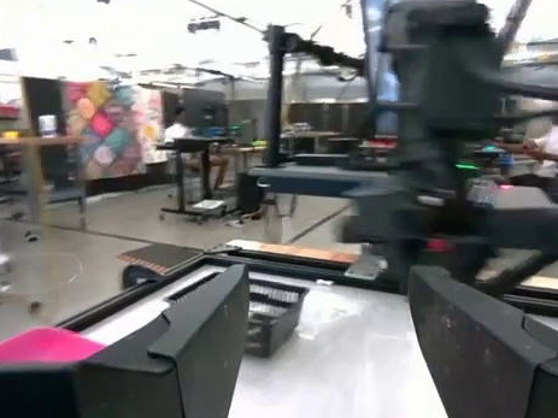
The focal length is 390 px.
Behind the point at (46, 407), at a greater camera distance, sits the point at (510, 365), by 2.7 centimetres.
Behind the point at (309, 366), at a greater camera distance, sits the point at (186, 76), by 528.0 centimetres.
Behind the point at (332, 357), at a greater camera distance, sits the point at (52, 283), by 242.3 centimetres.
